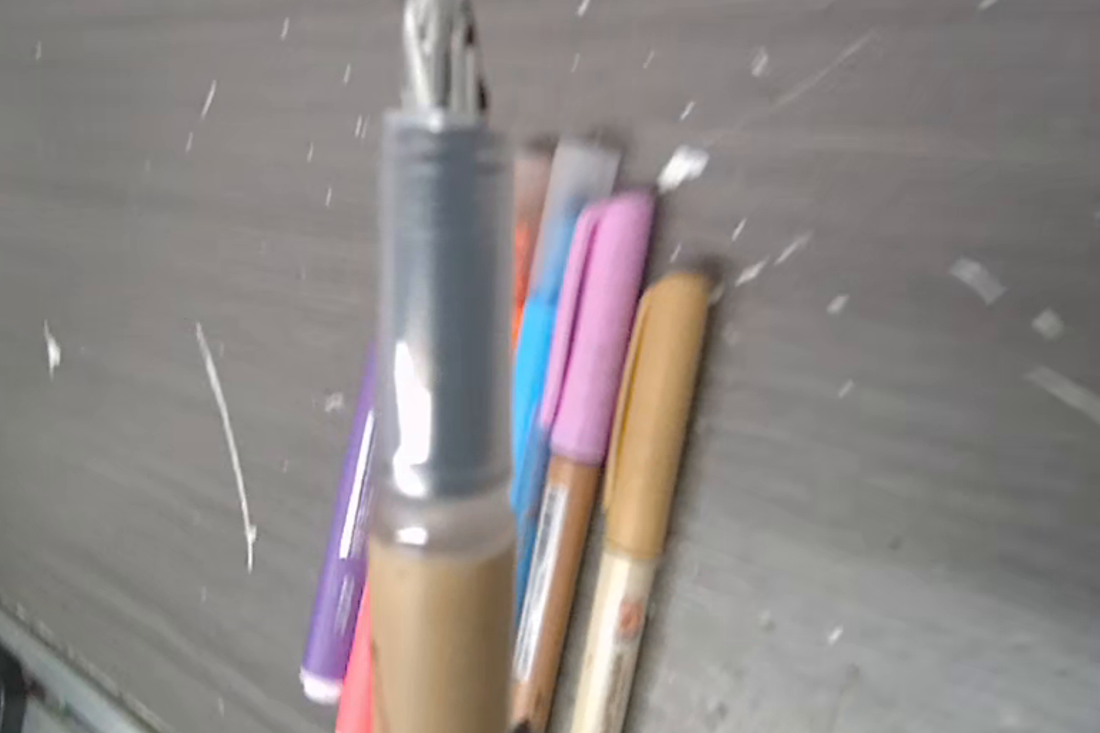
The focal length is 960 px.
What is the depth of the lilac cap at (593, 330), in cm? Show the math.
Real span ≈ 5.7 cm
Edge pixels: (570, 458), (618, 195)
Apparent span = √((618 - 570)² + (458 - 195)²) = 267 px
Depth = focal length × real span / apparent span = 960 × 5.7 / 267 = 20.5 cm
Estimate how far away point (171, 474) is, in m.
0.333
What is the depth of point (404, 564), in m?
0.075
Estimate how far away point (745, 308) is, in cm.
20.7
